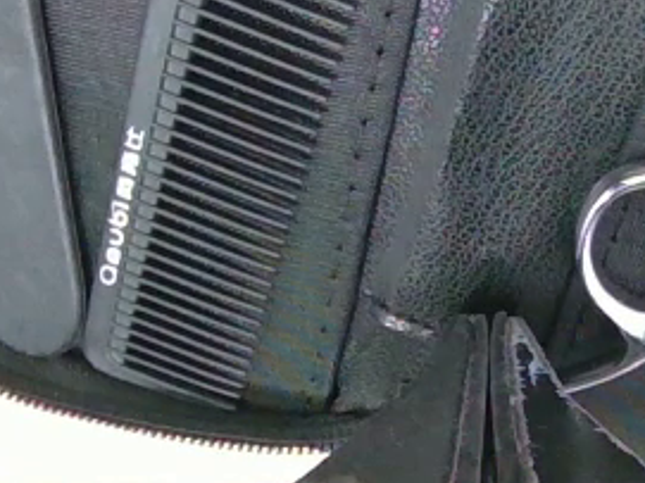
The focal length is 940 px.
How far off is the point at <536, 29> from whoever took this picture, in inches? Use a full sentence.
From the viewpoint of this photo, the point at <536, 29> is 4.8 in away.
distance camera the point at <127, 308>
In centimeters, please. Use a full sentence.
In camera coordinates, the point at <127, 308> has a depth of 16.6 cm.
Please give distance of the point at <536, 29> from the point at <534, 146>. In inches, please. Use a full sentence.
The distance separating the point at <536, 29> and the point at <534, 146> is roughly 0.7 in.
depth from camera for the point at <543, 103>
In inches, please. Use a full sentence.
Measured from the camera, the point at <543, 103> is 5.0 in away.
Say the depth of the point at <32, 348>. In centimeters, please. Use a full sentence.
The estimated depth of the point at <32, 348> from the camera is 17.4 cm.
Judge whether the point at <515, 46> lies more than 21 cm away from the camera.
no
